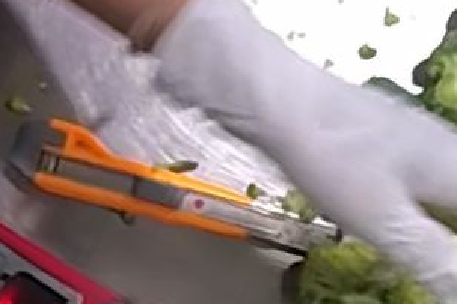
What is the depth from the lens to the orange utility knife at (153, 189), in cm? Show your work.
Edges: (16, 133), (334, 238)
Physical span across the line of sight ≈ 19.0 cm
Apparent span = √((334 - 16)² + (238 - 133)²) = 335 px
Focal length ≈ 910 px
Distance = focal length · physical span / apparent span = 910 · 19.0 / 335 = 51.6 cm
